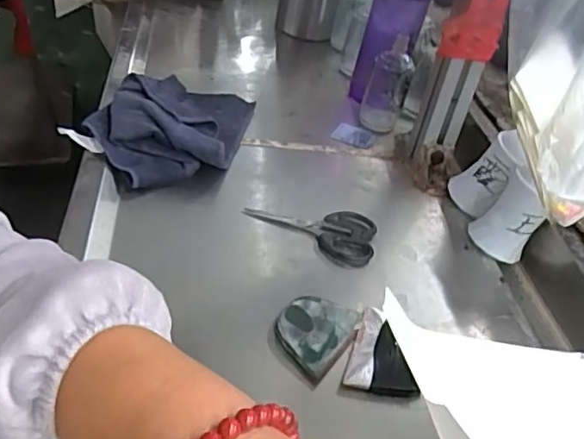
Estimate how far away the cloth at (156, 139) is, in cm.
66.5
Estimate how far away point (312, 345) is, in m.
0.465
